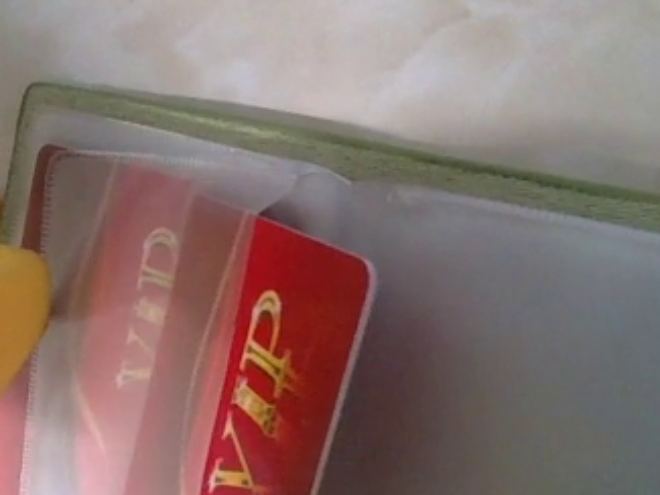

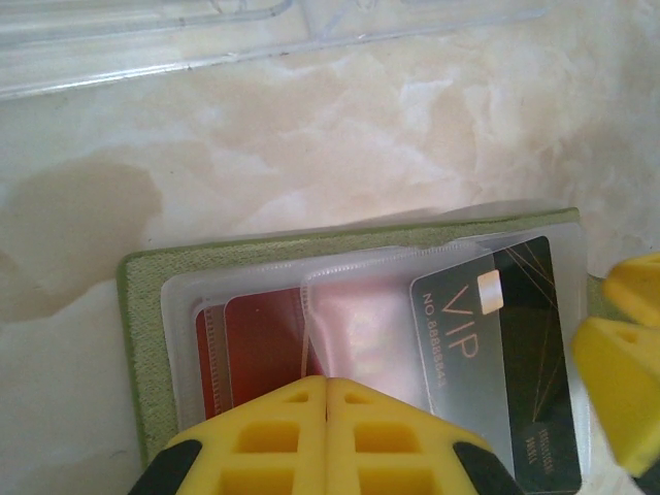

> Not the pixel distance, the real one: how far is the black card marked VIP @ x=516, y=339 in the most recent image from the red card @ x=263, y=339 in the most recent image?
74 mm
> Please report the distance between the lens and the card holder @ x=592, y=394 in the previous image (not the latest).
113 mm
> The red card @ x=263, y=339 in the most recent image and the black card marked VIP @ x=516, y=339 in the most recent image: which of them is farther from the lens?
the black card marked VIP
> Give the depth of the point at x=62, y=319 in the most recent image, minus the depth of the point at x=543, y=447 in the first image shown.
-39 mm
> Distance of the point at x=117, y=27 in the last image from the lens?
78 mm
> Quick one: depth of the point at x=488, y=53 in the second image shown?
130 mm
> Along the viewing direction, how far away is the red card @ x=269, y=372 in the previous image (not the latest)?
100 mm
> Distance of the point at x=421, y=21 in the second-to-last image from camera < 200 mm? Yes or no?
yes
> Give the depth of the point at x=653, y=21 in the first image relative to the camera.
112 mm
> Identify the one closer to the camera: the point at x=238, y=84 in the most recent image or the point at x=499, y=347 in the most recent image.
the point at x=238, y=84 in the most recent image
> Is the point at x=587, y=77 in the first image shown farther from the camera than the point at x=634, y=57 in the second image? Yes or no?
no
